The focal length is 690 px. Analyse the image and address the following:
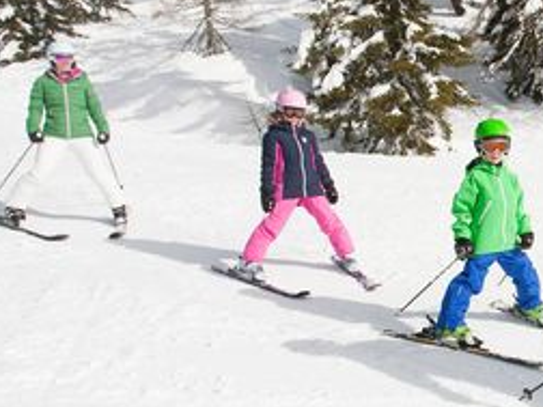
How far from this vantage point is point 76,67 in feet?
29.1

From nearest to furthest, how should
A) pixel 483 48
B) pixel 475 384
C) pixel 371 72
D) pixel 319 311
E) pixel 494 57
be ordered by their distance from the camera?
pixel 475 384 < pixel 319 311 < pixel 371 72 < pixel 494 57 < pixel 483 48

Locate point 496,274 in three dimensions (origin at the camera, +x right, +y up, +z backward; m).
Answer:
(2.45, -0.80, -7.30)

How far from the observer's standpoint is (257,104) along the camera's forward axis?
78.7ft

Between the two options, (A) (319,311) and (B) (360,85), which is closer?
(A) (319,311)

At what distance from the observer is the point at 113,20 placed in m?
43.1

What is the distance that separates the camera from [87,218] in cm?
996

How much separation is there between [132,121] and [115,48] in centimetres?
1005

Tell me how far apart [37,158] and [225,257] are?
2660mm

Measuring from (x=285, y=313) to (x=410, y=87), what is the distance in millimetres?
11927

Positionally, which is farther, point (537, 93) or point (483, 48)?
point (483, 48)

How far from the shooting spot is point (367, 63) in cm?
1716

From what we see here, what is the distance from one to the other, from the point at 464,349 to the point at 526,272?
0.87 metres

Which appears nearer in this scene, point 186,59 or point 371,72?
point 371,72

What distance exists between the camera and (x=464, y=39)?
17.5 meters

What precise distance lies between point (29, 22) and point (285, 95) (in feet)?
93.6

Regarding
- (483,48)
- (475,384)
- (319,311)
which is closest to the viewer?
(475,384)

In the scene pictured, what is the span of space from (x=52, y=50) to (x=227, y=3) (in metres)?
20.4

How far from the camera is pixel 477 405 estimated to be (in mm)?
4400

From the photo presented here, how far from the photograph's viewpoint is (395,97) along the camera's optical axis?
55.0 feet

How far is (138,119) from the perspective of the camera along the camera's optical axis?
24670 mm

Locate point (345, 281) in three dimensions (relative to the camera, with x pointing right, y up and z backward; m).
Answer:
(0.80, -0.81, -7.35)

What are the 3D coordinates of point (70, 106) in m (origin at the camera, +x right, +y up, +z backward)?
(-2.30, 1.18, -8.88)
